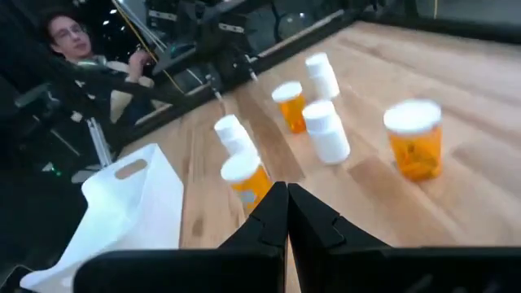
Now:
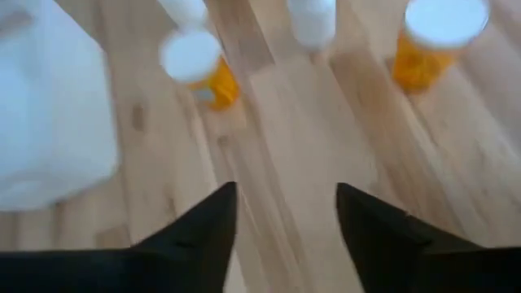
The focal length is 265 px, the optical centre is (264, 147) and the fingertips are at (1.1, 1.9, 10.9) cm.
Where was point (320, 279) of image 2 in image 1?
out of view
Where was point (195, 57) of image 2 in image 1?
[243, 165]
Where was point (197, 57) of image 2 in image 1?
[244, 165]
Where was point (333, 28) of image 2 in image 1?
[348, 148]
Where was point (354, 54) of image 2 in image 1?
[367, 163]
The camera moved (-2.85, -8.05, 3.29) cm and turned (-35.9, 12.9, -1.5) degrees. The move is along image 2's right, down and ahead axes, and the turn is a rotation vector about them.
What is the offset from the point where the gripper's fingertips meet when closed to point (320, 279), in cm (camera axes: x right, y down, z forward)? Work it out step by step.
Same point in image 1: out of view, so can't triangulate
Estimated depth ≈ 19.2 cm
Right of the camera = (x − centre x) × depth / focal length = (320 − 264) × 19.2 / 265 = 4.1 cm
Down from the camera = (y − centre y) × depth / focal length = (279 − 147) × 19.2 / 265 = 9.6 cm
From the fingertips = (right, down, depth) − fingertips = (4.1, 9.6, 19.2) − (1.1, 1.9, 10.9) = (3.0, 7.7, 8.3) cm
Is that point where the fingertips would close? no
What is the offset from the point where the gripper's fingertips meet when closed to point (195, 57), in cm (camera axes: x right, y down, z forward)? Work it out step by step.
Same point in image 1: (243, 165)
Lens distortion: small
Corrected for the turn = (243, 165) rotated by (35.9, -12.9, 1.5) degrees = (171, -25)
Parallax in y = -25 − 57 = -82 px
Pixels from centre = -25 − 147 = -172 px
Depth = (focal length × move down − pixels from centre × move ahead) / parallax = (265 × (-8.05) − (-172) × 3.29) / (-82) = (-2133.25 − (-565.88)) / (-82) = -1567.37 / (-82) = 19.1 cm
Right of the camera = (x − centre x) × depth / focal length = (195 − 264) × 19.1 / 265 = -5.0 cm
Down from the camera = (y − centre y) × depth / focal length = (57 − 147) × 19.1 / 265 = -6.5 cm
From the fingertips = (right, down, depth) − fingertips = (-5.0, -6.5, 19.1) − (1.1, 1.9, 10.9) = (-6.1, -8.4, 8.2) cm
Is that point where the fingertips would close? no
